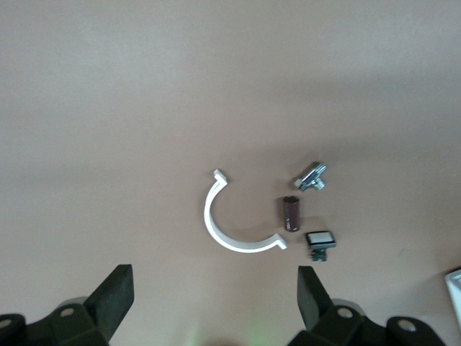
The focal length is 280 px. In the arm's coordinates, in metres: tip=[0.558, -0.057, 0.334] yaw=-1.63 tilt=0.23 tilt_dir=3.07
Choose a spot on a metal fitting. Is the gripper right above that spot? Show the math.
Metal fitting: pixel (310, 179)
Spot straight below the gripper: (226, 151)
Offset right in the picture ~ 0.145 m
Offset up in the picture ~ -0.050 m
Picture right, in the arm's axes = (cos(yaw), sin(yaw)) = (cos(-1.63), sin(-1.63)) = (-0.059, -0.998)
Picture up, in the arm's axes = (-sin(yaw), cos(yaw)) = (0.998, -0.059)
Move = offset right * picture right + offset up * picture up = 0.145 * (-0.059, -0.998) + (-0.050) * (0.998, -0.059) = (-0.058, -0.142) m
New position = tip + move = (0.558, -0.057) + (-0.058, -0.142) = (0.500, -0.199) m
Distance to move = sqrt((-0.058)**2 + (-0.142)**2) = 0.153 m
Lined up (within 0.02 m)? 0.153 >= 0.02, so no
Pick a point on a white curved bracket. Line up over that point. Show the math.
White curved bracket: pixel (276, 241)
Spot straight below the gripper: (226, 151)
Offset right in the picture ~ 0.091 m
Offset up in the picture ~ -0.175 m
Picture right, in the arm's axes = (cos(yaw), sin(yaw)) = (cos(-1.63), sin(-1.63)) = (-0.059, -0.998)
Picture up, in the arm's axes = (-sin(yaw), cos(yaw)) = (0.998, -0.059)
Move = offset right * picture right + offset up * picture up = 0.091 * (-0.059, -0.998) + (-0.175) * (0.998, -0.059) = (-0.180, -0.080) m
New position = tip + move = (0.558, -0.057) + (-0.180, -0.080) = (0.378, -0.137) m
Distance to move = sqrt((-0.180)**2 + (-0.080)**2) = 0.197 m
Lined up before moving (within 0.02 m)? 0.197 >= 0.02, so no
